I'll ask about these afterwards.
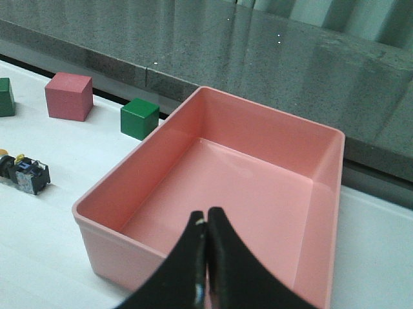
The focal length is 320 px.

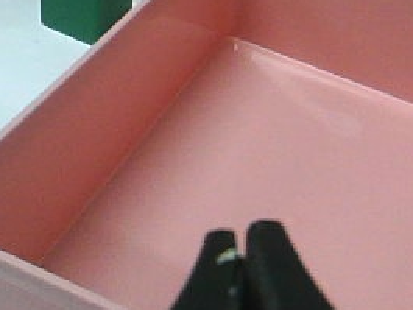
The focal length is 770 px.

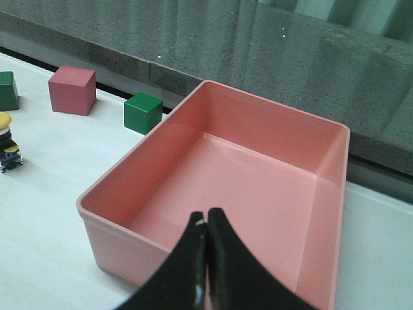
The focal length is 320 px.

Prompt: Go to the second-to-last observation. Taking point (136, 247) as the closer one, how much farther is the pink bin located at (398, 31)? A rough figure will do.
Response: 4 inches.

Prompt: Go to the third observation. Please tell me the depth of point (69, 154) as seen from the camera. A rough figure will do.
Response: 19 inches.

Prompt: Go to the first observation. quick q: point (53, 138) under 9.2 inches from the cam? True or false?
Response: False.

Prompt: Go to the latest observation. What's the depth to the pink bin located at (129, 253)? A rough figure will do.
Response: 12 inches.

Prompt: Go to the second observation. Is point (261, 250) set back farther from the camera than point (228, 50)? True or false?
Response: False.

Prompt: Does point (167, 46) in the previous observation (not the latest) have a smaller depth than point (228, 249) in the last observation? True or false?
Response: False.

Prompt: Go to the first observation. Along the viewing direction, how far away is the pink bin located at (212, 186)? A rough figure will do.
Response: 19 inches.

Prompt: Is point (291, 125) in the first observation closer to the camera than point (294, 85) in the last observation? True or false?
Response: True.

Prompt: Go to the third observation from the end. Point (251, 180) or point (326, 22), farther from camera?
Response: Point (326, 22).

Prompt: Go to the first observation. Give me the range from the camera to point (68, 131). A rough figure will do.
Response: 21 inches.

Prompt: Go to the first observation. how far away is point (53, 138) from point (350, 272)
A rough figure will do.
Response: 19 inches.

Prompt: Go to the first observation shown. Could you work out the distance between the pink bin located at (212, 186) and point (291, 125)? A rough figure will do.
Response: 6 inches.

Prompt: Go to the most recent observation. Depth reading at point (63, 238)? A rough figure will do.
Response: 15 inches.

